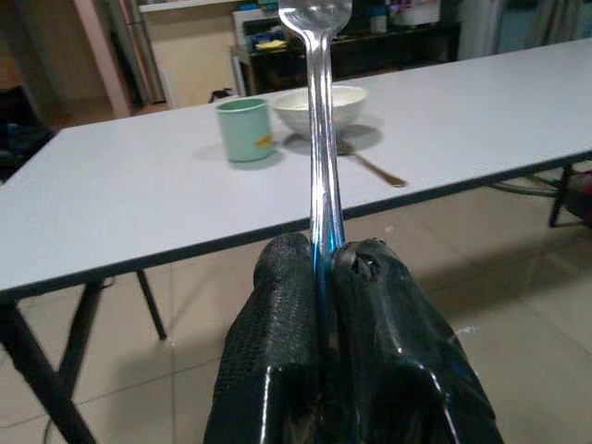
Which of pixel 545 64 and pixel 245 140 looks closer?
pixel 245 140

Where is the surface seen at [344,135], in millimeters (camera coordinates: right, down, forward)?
(73, -138, 589)

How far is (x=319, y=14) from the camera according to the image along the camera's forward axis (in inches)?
5.31

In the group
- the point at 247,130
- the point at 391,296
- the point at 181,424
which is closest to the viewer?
the point at 391,296

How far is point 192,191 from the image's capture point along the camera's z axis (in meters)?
0.472

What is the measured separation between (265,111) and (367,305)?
0.495 metres

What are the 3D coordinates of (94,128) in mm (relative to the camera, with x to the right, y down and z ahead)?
(-454, -215, 840)

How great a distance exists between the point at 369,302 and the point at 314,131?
0.069 m

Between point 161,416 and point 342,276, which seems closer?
point 342,276

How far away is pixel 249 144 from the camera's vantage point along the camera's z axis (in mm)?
523

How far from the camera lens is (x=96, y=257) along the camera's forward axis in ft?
1.206

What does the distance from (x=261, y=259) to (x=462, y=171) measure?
415mm

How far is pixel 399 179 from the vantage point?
44.1 cm

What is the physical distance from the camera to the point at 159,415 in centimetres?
88.7

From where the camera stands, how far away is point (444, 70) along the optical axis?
931 millimetres

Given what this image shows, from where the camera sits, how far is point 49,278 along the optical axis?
1.117 feet

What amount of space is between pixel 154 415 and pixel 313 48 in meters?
0.979

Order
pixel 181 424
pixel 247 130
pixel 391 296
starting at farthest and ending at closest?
1. pixel 181 424
2. pixel 247 130
3. pixel 391 296

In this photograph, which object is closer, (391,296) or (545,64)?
(391,296)

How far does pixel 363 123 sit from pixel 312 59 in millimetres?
524

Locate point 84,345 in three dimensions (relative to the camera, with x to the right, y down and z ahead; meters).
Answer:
(-0.343, 0.195, 0.605)

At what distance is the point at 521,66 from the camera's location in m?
0.892

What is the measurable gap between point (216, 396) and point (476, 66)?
108.3 centimetres
